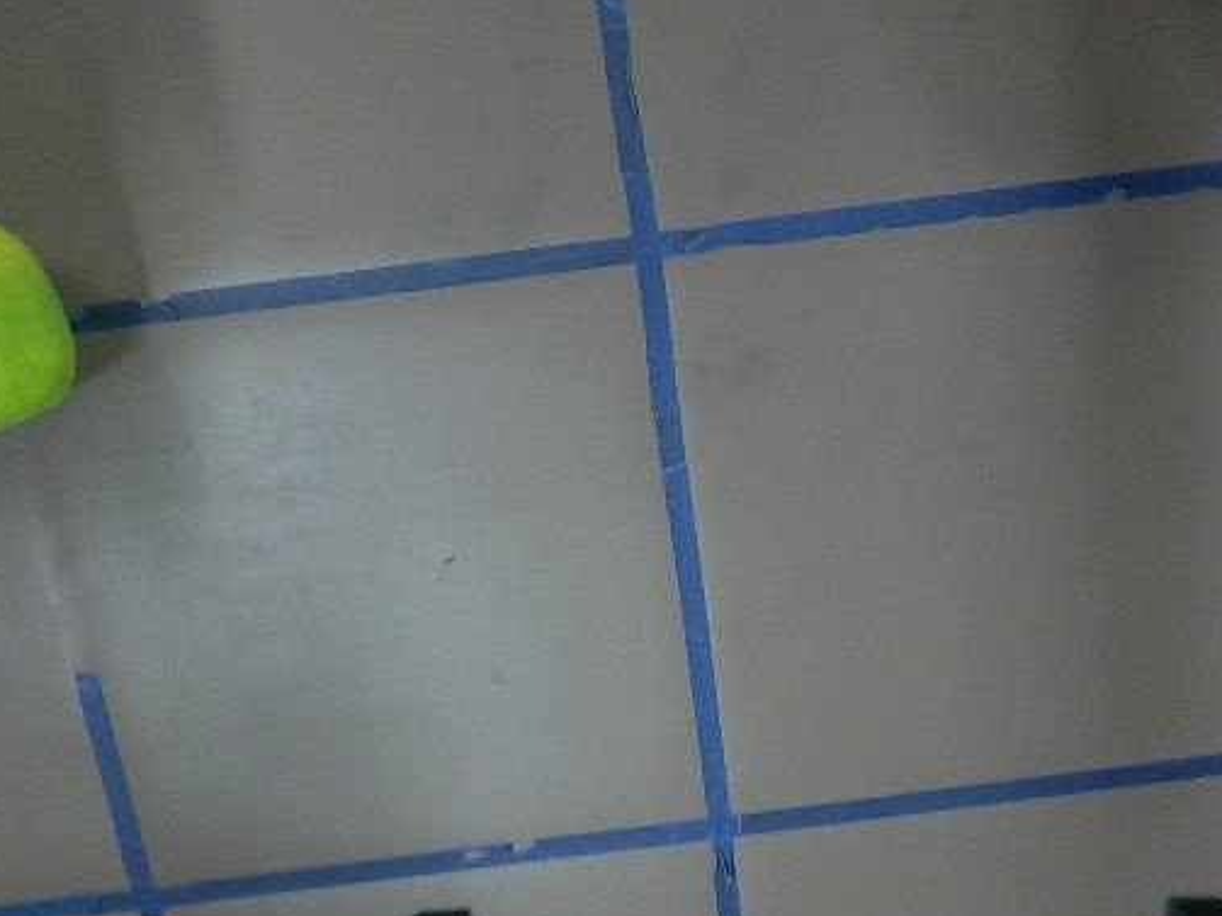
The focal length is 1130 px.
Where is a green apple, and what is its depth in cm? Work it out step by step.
Location: (8, 329)
Edge pixels: (10, 234), (10, 423)
Size in pixels = 423 - 234 = 189 px
Actual size: about 6.6 cm
Depth = focal length * actual size / size in pixels = 1130 * 6.6 / 189 = 39.5 cm
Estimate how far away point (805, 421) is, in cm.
43.7
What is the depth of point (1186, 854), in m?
0.488
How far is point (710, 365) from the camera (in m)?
0.431
